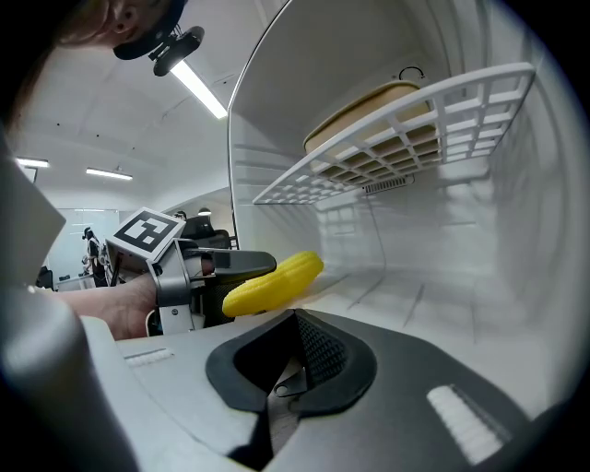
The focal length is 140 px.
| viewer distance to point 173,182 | 2858 mm |
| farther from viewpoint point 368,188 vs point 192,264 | Point 368,188 |
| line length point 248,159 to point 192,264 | 242 mm |
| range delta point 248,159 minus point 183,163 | -2410 mm |
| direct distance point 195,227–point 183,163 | 3193 mm |
